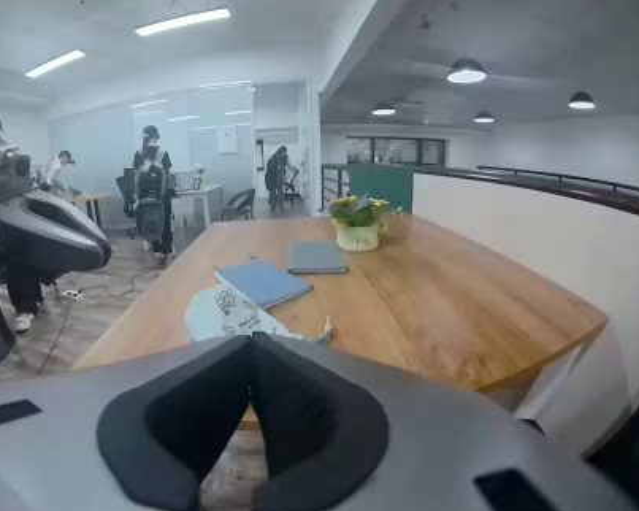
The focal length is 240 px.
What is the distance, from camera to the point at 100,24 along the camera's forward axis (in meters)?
1.35

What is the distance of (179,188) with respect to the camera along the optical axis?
8.135 feet

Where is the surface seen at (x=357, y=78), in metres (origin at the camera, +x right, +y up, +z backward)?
(0.894, 3.258, -3.891)

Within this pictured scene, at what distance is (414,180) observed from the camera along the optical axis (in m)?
1.15

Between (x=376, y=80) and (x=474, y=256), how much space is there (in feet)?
15.33

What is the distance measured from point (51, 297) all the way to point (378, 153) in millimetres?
5490

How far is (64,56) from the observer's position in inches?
54.73

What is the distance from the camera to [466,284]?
54.9cm

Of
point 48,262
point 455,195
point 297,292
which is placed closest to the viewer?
point 48,262

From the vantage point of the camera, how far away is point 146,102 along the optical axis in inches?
97.80

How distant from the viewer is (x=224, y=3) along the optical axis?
1814mm

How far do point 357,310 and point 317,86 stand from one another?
3535mm

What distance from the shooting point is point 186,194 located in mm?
2308

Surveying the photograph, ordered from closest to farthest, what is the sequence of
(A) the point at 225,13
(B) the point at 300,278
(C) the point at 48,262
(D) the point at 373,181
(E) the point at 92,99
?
(C) the point at 48,262 → (B) the point at 300,278 → (D) the point at 373,181 → (A) the point at 225,13 → (E) the point at 92,99

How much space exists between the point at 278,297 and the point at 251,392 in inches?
15.12

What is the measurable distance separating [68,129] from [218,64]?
285.0cm

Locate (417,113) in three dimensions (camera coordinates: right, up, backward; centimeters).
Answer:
(211.3, 272.4, -434.9)

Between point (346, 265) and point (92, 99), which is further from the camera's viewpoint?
point (92, 99)

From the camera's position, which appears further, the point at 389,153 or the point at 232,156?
the point at 389,153

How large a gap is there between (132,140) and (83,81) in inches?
59.79

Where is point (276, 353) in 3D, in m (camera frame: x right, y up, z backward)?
(-0.016, -0.040, -0.094)

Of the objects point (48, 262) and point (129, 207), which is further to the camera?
point (129, 207)

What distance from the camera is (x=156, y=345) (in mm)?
327
